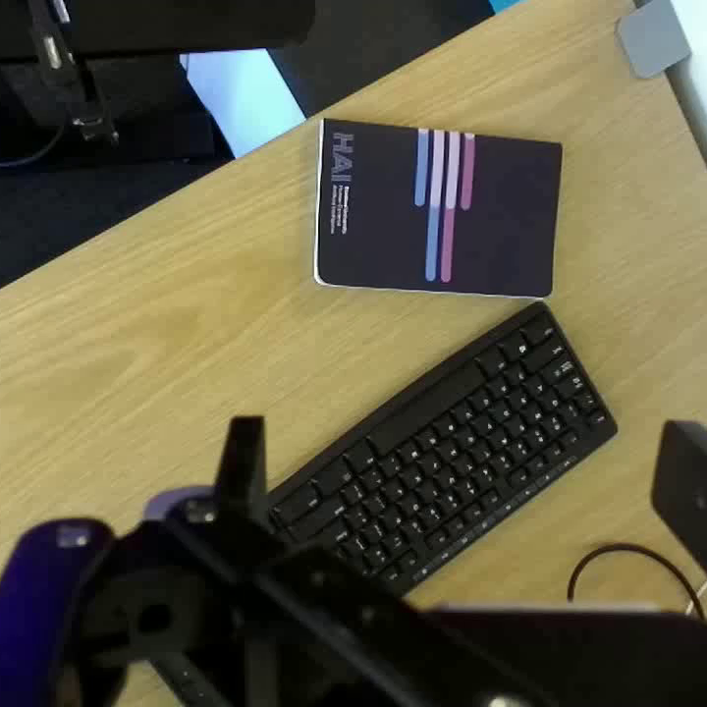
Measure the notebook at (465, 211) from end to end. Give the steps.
Real span ≈ 20.4 cm
Edge pixels: (317, 201), (555, 218)
Span in pixels = √((555 − 317)² + (218 − 201)²) = 239 px
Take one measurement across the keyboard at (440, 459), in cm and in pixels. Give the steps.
Real span ≈ 14.4 cm
Edge pixels: (394, 396), (491, 527)
Span in pixels = √((491 − 394)² + (527 − 396)²) = 163 px
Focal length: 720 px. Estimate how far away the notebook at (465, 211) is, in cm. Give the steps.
Distance from the camera = focal length × real span / span in pixels = 720 × 20.4 / 239 = 61.5 cm
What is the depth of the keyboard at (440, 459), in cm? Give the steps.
Distance from the camera = focal length × real span / span in pixels = 720 × 14.4 / 163 = 63.6 cm
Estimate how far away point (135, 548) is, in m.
0.114
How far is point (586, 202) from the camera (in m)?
0.629
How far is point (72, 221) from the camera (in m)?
1.184
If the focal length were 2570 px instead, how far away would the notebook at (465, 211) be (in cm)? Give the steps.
Distance from the camera = focal length × real span / span in pixels = 2570 × 20.4 / 239 = 219.4 cm
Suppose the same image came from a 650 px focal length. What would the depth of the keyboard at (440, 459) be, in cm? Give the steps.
Distance from the camera = focal length × real span / span in pixels = 650 × 14.4 / 163 = 57.4 cm
